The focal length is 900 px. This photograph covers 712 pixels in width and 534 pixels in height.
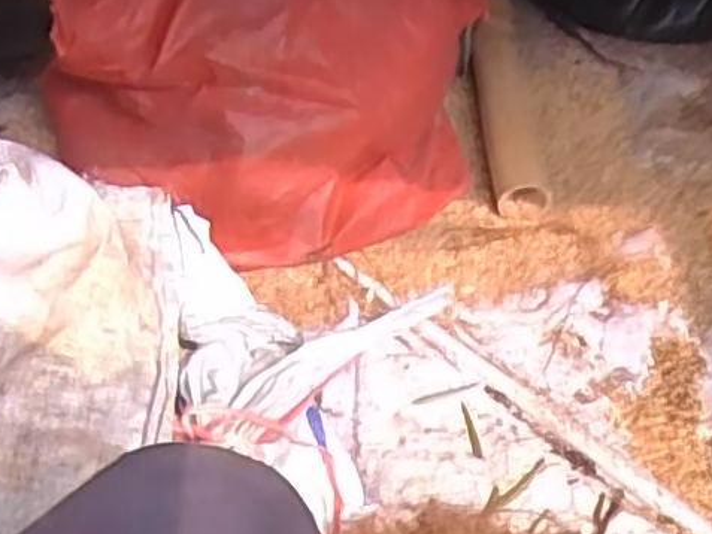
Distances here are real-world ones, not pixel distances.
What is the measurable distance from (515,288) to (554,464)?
270mm

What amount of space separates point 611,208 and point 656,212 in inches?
2.45

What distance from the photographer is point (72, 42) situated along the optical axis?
0.98 metres

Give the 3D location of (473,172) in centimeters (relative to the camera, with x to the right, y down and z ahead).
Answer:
(16.8, -13.2, 127.4)

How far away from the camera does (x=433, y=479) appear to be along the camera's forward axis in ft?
3.05

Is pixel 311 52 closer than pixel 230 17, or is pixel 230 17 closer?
pixel 230 17

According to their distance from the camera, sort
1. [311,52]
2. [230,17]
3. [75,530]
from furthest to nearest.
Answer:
1. [311,52]
2. [230,17]
3. [75,530]

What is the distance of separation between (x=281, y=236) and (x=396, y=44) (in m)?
0.27

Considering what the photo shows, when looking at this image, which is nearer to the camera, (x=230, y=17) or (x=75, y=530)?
(x=75, y=530)

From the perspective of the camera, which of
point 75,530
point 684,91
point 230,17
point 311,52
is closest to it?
point 75,530

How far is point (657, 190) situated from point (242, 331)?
31.27 inches

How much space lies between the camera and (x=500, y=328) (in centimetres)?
108.3

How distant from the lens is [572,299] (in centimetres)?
111.8

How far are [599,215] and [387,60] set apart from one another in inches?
15.29

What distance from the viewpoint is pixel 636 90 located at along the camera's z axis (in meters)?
1.46

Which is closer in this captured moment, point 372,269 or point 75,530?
point 75,530

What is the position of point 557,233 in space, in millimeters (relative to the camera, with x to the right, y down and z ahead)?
(275, -45, 1222)

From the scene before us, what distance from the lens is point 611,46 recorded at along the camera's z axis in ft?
4.98

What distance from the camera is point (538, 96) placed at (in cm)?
143.8

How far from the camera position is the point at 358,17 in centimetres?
107.8

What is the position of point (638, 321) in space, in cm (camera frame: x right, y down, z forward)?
(34.5, 6.7, 108.9)

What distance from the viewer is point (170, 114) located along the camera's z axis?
42.90 inches

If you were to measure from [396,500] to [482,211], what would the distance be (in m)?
0.47
